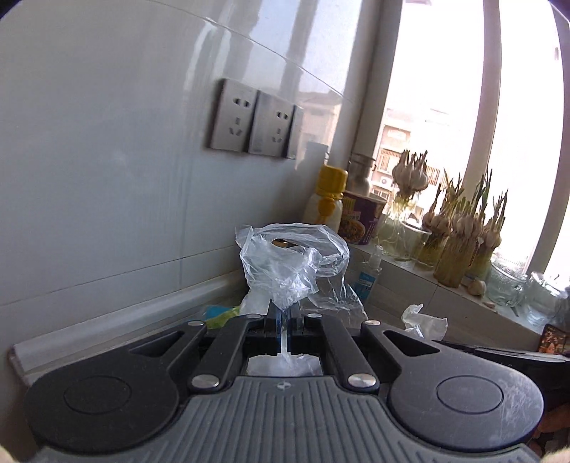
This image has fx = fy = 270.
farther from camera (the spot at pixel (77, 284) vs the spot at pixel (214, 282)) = the spot at pixel (214, 282)
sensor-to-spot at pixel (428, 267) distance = 42.9 cm
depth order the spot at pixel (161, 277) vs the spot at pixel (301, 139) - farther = the spot at pixel (301, 139)
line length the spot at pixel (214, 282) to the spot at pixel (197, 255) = 5.3 cm
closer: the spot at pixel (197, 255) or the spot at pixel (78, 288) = the spot at pixel (78, 288)
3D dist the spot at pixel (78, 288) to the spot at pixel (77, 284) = 0.5 cm
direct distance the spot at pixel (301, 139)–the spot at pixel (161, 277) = 28.0 cm
